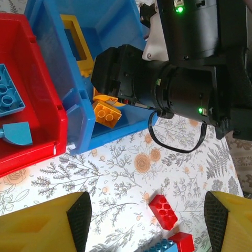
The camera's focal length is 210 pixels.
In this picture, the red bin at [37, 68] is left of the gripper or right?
Left
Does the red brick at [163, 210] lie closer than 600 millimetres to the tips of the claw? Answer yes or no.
Yes
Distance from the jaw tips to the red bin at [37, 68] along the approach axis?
~18.7 centimetres
